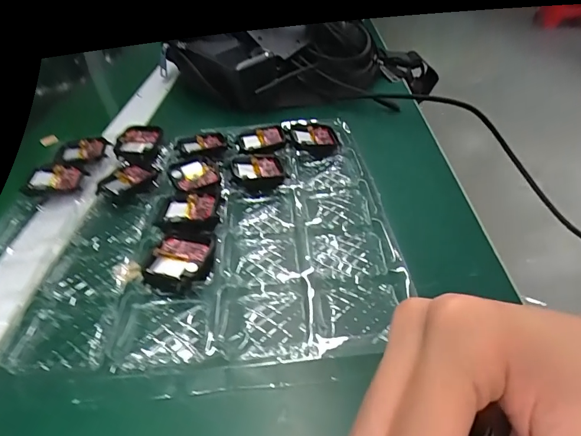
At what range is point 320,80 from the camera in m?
0.48

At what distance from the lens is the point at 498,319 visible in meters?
0.14

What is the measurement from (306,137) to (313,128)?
14 millimetres

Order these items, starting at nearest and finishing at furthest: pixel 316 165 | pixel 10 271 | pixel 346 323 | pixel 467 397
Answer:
pixel 467 397 → pixel 346 323 → pixel 10 271 → pixel 316 165

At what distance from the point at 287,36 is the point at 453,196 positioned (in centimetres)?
29.6

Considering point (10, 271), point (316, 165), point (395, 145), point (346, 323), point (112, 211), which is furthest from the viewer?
point (395, 145)

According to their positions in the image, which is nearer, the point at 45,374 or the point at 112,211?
the point at 45,374

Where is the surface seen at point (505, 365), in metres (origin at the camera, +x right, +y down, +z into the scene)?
(0.069, 0.047, 0.131)

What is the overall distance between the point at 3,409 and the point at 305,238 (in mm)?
185

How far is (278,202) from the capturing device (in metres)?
0.32

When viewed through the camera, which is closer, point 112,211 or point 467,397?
point 467,397

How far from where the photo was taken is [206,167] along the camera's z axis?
34.4 cm

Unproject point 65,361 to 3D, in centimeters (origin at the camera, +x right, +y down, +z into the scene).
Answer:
(-11.8, 7.5, 21.4)

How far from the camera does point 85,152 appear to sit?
1.233ft

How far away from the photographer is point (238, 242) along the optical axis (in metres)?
0.28

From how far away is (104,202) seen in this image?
1.058 feet

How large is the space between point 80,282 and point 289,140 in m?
0.21

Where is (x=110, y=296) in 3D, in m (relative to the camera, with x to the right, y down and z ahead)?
(-0.111, 0.048, 0.251)

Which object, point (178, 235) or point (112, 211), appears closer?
point (178, 235)

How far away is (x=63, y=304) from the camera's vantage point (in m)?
0.24

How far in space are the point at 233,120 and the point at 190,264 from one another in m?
0.28

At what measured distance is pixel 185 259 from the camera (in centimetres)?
26.5

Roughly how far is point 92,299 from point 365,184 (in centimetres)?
20.6
